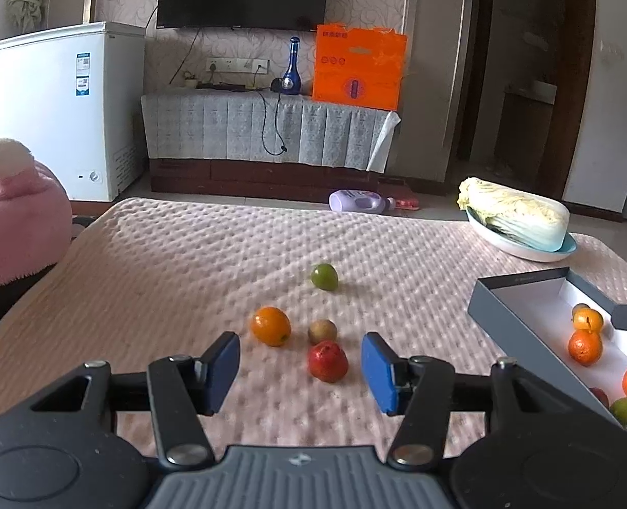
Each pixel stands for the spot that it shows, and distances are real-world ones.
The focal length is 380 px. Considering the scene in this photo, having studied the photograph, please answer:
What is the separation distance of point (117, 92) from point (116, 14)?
725 millimetres

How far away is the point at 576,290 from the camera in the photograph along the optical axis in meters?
0.404

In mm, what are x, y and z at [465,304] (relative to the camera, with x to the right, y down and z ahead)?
(171, 56, 405)

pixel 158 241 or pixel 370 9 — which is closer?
pixel 158 241

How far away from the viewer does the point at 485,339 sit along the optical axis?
0.351 metres

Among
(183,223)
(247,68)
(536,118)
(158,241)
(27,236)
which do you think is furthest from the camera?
(536,118)

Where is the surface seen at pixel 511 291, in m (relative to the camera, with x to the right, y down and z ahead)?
(0.223, 0.042, 0.389)

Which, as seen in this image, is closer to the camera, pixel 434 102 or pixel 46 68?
pixel 46 68

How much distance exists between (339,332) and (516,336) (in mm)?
167

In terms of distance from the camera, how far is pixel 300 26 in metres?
1.785

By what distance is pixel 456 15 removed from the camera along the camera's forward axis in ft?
5.918

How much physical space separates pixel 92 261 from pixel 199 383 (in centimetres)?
36.6

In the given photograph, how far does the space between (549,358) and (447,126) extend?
83.54 inches

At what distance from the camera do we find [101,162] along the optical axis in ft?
4.964

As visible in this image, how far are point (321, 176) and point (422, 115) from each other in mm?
783

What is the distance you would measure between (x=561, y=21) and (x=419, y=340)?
4.140 meters

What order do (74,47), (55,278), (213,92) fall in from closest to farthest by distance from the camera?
1. (55,278)
2. (74,47)
3. (213,92)

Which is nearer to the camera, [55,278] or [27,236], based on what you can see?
[27,236]

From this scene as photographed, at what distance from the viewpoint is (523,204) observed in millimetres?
536

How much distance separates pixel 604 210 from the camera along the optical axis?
2.464m

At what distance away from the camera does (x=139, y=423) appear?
0.223 meters

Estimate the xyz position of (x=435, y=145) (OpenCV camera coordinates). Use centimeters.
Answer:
(74.3, -65.9, 217.4)

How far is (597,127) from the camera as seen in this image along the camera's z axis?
213.1 cm
